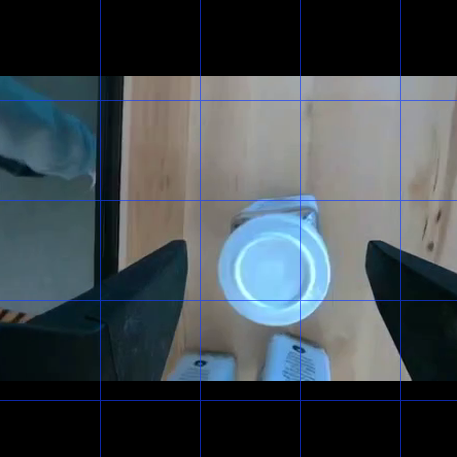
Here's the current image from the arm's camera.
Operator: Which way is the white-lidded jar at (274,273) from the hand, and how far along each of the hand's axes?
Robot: Should be 0 cm to the left, 2 cm down and 1 cm forward.
